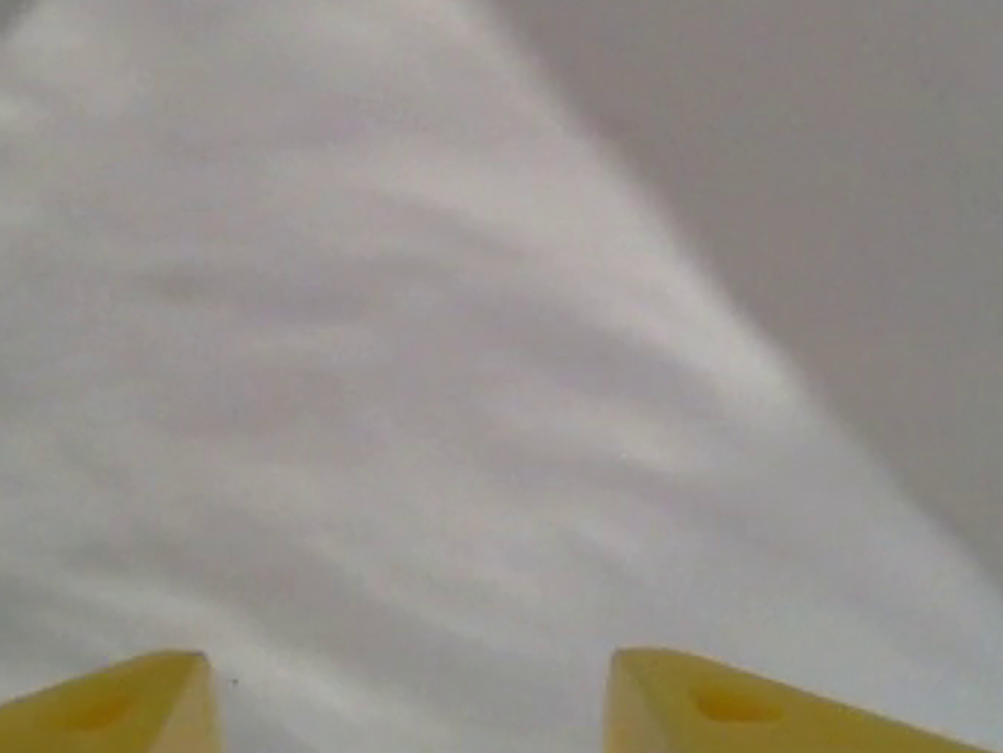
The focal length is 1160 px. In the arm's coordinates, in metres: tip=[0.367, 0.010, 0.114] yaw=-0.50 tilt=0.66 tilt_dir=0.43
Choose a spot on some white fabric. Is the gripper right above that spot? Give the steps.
White fabric: pixel (251, 336)
Where the gripper would land: (151, 543)
Offset right in the picture ≈ 0.015 m
Offset up in the picture ≈ 0.032 m
Picture right, in the arm's axes = (cos(yaw), sin(yaw)) = (cos(-0.50), sin(-0.50)) = (0.878, -0.479)
Picture up, in the arm's axes = (-sin(yaw), cos(yaw)) = (0.479, 0.878)
Move = offset right · picture right + offset up · picture up = 0.015 · (0.878, -0.479) + 0.032 · (0.479, 0.878) = (0.028, 0.021) m
New position = tip + move = (0.367, 0.010) + (0.028, 0.021) = (0.395, 0.031) m
Distance to move = √(0.028² + 0.021²) = 0.035 m
Lined up (within 0.02 m)? 0.035 ≥ 0.02, so no
